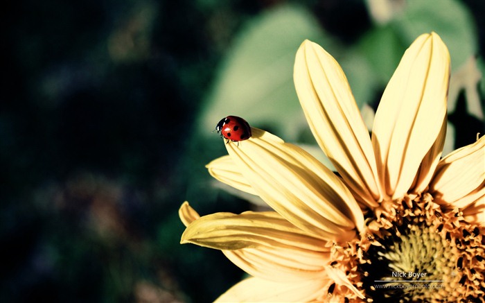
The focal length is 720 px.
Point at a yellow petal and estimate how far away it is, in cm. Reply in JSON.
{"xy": [337, 119], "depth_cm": 15.1}
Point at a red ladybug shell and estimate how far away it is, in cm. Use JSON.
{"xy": [233, 128], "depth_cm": 15.0}
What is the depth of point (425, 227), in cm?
16.6
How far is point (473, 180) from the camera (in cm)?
15.4
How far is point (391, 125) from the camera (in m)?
0.150
